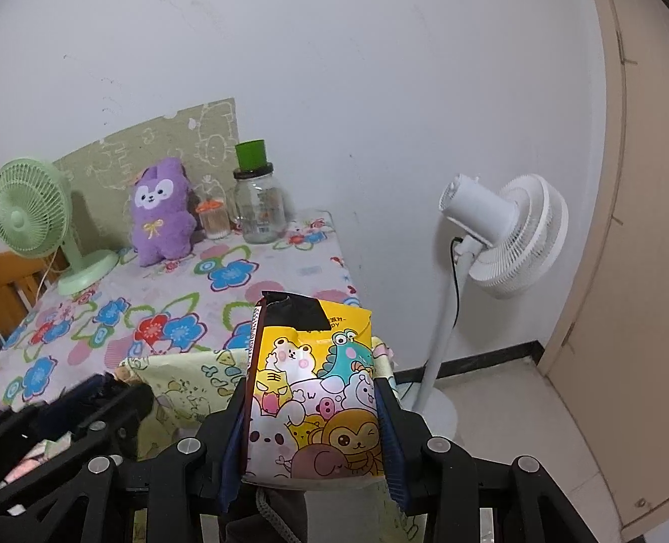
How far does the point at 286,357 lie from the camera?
10.3cm

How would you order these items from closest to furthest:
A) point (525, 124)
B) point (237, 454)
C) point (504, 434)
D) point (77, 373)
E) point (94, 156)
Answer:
1. point (237, 454)
2. point (77, 373)
3. point (94, 156)
4. point (525, 124)
5. point (504, 434)

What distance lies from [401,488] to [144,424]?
20.9 centimetres

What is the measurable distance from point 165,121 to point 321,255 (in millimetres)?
447

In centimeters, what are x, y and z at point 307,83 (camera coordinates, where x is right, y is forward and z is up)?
(-4.7, 54.8, 38.8)

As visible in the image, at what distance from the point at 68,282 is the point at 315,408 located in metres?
0.69

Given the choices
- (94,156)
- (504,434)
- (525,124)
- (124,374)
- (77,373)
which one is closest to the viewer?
(124,374)

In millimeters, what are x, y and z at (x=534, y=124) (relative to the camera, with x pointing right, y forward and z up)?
(531, 629, 404)

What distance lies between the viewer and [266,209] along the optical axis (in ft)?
1.74

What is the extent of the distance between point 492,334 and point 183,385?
3.588 feet

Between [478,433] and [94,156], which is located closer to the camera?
[94,156]

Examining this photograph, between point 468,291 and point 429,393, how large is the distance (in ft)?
1.12

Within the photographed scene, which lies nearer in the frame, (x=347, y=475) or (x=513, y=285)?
(x=347, y=475)

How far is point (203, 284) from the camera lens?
0.46 metres

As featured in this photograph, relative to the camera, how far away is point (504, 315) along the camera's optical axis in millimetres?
980

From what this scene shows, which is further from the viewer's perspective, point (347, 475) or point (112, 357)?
point (112, 357)

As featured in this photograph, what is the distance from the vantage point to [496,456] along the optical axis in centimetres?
80.6

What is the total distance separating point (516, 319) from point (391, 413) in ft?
3.71

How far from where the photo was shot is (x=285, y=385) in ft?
0.31

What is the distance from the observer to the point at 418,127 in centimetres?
62.3

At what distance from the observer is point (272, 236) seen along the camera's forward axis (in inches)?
21.84

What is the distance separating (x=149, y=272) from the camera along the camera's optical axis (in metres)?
0.51

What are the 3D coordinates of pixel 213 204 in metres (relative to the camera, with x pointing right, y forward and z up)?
(-0.228, 0.555, 0.133)
